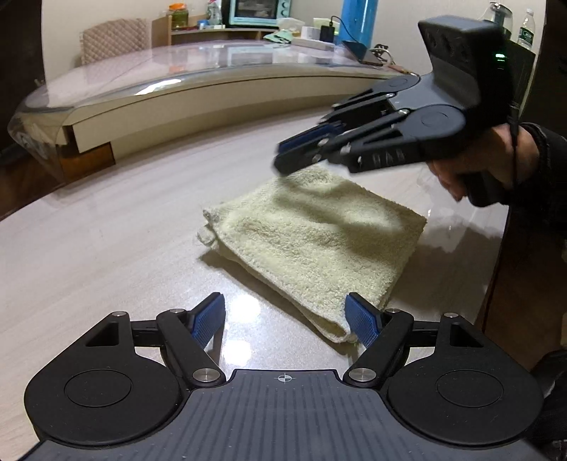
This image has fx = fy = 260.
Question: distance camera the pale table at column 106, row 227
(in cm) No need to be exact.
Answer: roughly 21 cm

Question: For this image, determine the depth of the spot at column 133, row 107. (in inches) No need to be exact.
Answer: roughly 11 in

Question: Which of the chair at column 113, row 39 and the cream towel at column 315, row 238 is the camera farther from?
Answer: the chair

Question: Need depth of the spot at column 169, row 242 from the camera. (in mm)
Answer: roughly 206 mm

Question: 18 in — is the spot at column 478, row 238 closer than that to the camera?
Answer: yes

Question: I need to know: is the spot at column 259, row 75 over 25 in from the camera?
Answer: no

